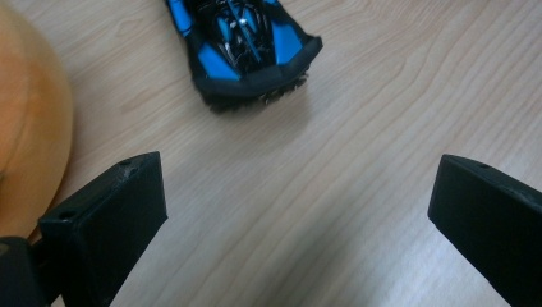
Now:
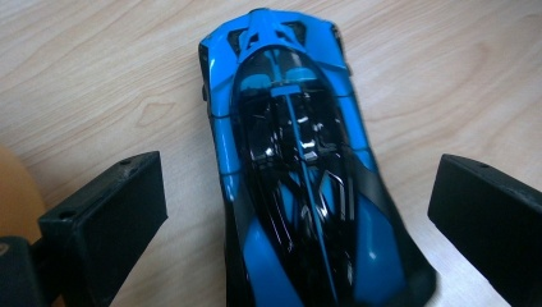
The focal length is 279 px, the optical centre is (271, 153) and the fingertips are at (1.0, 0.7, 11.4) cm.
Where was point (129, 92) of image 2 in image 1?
[107, 18]
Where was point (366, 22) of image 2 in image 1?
out of view
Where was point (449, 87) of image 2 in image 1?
out of view
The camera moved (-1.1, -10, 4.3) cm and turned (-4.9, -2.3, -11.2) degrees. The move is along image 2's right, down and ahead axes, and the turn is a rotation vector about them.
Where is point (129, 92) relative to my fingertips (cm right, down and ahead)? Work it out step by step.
Match in image 1: (107, 18)
Lens distortion: small
Without the rotation = (107, 18) rotated by (4.9, 2.3, 11.2) degrees = (146, -39)
Disparity in y = -39 - 92 = -131 px
Pixels from centre = -39 - 153 = -192 px
Depth = (focal length · move down - pixels from centre · move ahead) / disparity = (279 · (-10) - (-192) · 4.3) / (-131) = (-2790 - (-825.6)) / (-131) = -1964.4 / (-131) = 15.0 cm
Right of the camera = (x - centre x) · depth / focal length = (129 - 271) · 15.0 / 279 = -7.6 cm
Down from the camera = (y - centre y) · depth / focal length = (92 - 153) · 15.0 / 279 = -3.3 cm
Offset = (right, down, depth) - fingertips = (-7.6, -3.3, 15.0) - (1.0, 0.7, 11.4) = (-8.6, -4.0, 3.6) cm
Between the fingers? no
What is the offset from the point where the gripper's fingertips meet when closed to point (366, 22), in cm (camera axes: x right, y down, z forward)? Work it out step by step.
Match in image 1: out of view, so can't triangulate
Depth by eye ≈ 16.2 cm
Right of the camera = (x - centre x) · depth / focal length = (366 - 271) · 16.2 / 279 = 5.5 cm
Down from the camera = (y - centre y) · depth / focal length = (22 - 153) · 16.2 / 279 = -7.6 cm
Offset = (right, down, depth) - fingertips = (5.5, -7.6, 16.2) - (1.0, 0.7, 11.4) = (4.5, -8.3, 4.8) cm
Between the fingers? no
